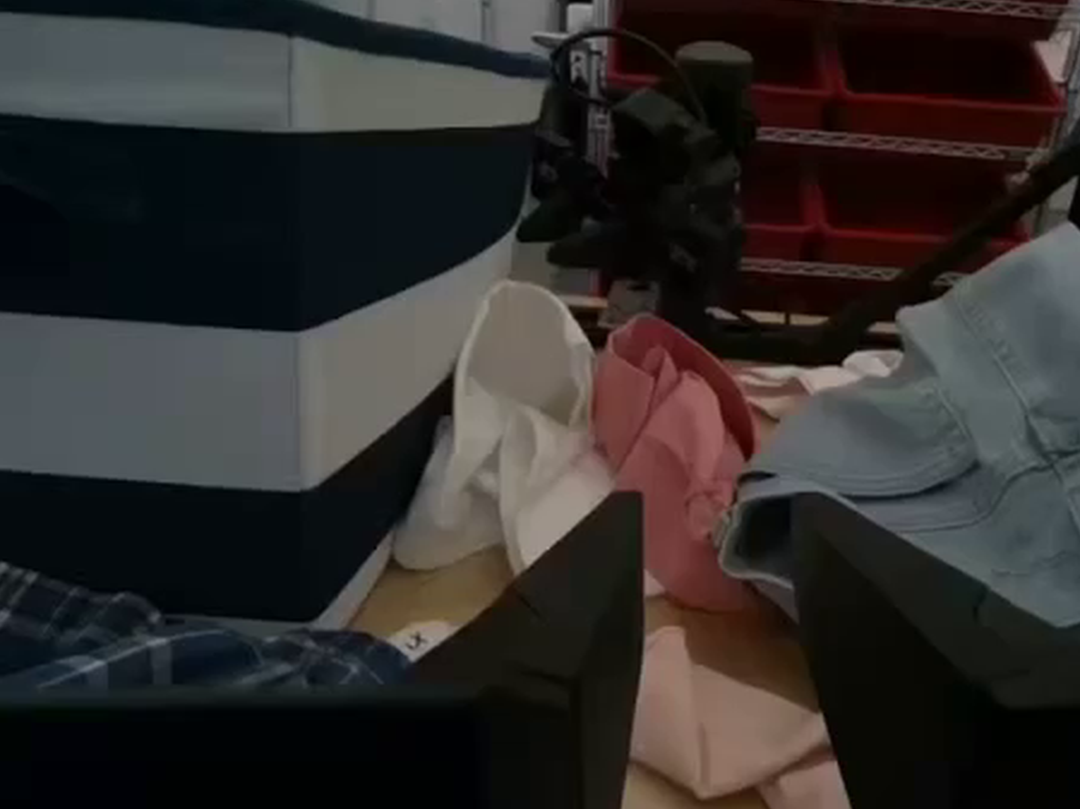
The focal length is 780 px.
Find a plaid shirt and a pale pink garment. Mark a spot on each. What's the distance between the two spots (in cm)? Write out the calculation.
Plaid shirt: pixel (51, 637), depth ~ 28.8 cm
Pale pink garment: pixel (675, 433), depth ~ 40.0 cm
Gap in the image plane ~ 24.7 cm
Depth gap = 40.0 - 28.8 = 11.2 cm
Total distance = sqrt(gap in the image plane**2 + depth gap**2) = sqrt(24.7**2 + 11.2**2) = 27.1 cm
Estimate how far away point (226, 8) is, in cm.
21.1
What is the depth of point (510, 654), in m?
0.062
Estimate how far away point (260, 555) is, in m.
0.297
